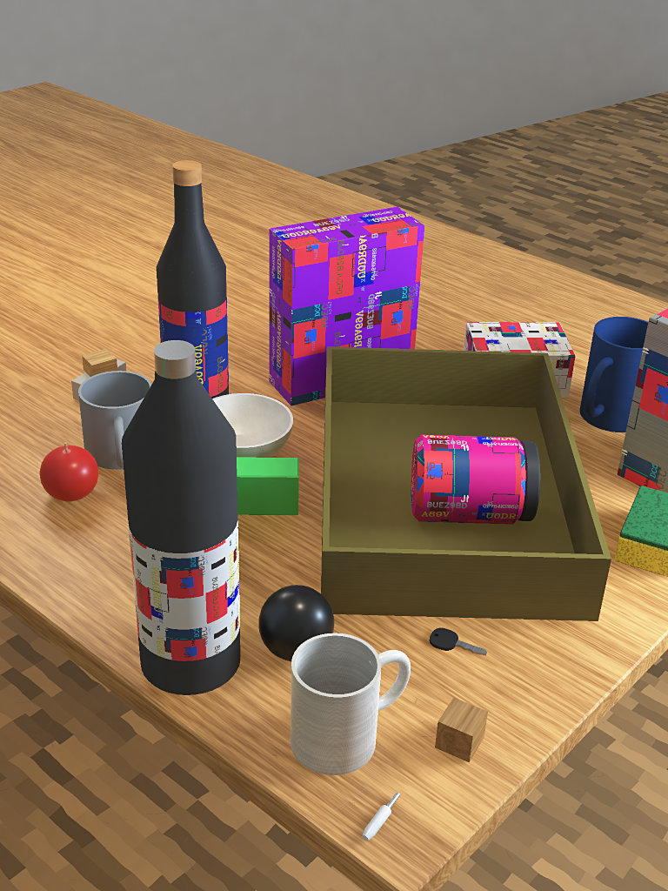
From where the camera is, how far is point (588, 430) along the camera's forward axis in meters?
1.346

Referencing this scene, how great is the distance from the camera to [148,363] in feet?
4.742

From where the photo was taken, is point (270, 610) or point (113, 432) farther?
point (113, 432)

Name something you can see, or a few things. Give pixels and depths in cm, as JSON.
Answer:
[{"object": "jar", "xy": [474, 479], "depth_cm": 112.7}, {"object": "bottle", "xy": [194, 283], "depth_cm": 122.1}]

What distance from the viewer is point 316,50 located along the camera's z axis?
4.087 m

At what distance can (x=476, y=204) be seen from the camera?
4.179 m

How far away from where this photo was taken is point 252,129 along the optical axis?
4073 millimetres

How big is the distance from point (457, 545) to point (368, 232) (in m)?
0.382

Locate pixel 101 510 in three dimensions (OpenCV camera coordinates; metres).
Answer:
(-0.242, 0.067, 1.188)

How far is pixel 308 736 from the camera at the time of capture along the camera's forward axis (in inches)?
35.18

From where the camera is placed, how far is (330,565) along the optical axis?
1033 millimetres

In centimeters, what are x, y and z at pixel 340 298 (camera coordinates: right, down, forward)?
(0.8, -16.9, 132.2)

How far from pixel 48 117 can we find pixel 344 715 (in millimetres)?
1703

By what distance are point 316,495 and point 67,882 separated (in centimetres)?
92.8

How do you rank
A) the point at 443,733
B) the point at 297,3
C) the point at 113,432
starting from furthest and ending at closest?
the point at 297,3, the point at 113,432, the point at 443,733

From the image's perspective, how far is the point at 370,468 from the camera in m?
1.261

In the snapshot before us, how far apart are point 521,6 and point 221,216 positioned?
3.231 metres

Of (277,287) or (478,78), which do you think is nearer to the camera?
(277,287)
